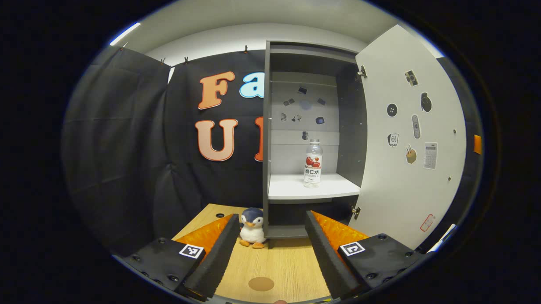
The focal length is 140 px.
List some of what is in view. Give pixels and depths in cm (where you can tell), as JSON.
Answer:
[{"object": "plush penguin", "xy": [252, 221], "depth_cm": 51.9}, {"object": "white shelf", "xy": [292, 193], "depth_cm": 47.1}, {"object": "clear bottle", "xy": [312, 163]}, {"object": "grey cabinet", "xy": [267, 123], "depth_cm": 40.5}, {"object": "wooden table", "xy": [288, 264]}, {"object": "round brown coaster", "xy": [261, 284]}]

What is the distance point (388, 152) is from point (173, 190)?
1288 mm

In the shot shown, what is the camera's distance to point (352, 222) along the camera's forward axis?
1.428ft

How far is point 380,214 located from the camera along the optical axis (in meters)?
0.288

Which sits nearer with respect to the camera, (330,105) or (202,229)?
(202,229)

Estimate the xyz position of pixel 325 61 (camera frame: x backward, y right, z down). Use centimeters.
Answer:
(-45.0, 23.0, -43.8)

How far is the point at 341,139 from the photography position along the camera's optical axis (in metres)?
0.663

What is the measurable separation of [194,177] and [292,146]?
833 millimetres

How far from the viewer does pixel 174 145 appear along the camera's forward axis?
921 millimetres

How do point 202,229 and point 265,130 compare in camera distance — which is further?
point 265,130

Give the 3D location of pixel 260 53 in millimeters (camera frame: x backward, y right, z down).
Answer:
(-873, -84, -891)

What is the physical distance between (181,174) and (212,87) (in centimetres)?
81.0

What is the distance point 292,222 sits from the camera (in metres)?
0.571

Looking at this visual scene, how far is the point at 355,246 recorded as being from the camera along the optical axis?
0.060m

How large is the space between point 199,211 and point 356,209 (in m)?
1.218

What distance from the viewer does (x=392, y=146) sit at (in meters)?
0.286

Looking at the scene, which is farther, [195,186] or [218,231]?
[195,186]

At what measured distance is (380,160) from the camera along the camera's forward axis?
1.126 feet
